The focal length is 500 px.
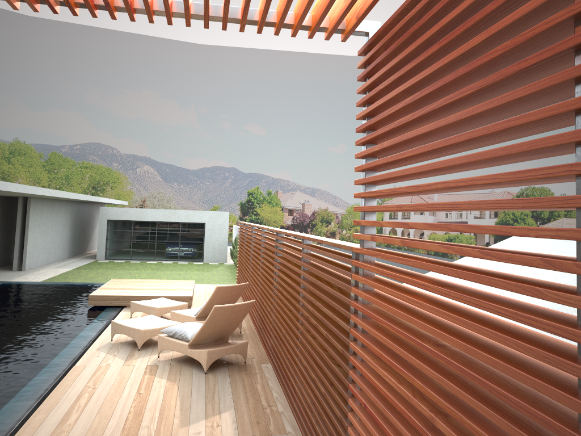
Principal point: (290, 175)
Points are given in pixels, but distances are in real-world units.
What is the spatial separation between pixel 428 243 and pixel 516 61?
821 millimetres

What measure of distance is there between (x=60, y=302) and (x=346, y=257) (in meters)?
8.83

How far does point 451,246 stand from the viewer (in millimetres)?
1937

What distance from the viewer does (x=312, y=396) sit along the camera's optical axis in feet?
13.5

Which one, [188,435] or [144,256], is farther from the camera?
[144,256]

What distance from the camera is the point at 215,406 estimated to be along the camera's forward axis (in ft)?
16.5

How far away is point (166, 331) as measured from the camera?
6.60 meters

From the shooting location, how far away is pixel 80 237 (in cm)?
2880

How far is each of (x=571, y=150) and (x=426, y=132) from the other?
0.79 meters

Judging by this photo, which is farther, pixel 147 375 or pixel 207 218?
pixel 207 218

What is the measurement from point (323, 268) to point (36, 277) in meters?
17.1

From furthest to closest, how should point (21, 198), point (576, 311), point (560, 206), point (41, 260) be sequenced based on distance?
point (41, 260) > point (21, 198) > point (576, 311) > point (560, 206)

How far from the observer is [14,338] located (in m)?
7.38

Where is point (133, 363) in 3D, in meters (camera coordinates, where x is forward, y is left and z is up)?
(6.33, 1.99, -2.37)

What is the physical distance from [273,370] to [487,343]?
4859 millimetres

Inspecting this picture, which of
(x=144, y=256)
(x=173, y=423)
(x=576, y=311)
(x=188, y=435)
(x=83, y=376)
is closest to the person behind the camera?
(x=188, y=435)

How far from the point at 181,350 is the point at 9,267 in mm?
18511

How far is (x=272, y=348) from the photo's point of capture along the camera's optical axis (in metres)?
6.53

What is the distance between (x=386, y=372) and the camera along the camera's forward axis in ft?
8.44

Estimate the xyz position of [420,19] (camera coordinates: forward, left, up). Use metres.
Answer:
(2.47, -0.64, 0.77)

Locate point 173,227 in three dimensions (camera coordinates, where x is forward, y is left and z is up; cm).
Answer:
(2718, 635, -279)

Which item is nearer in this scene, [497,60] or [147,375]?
[497,60]

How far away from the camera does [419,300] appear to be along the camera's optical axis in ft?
7.29
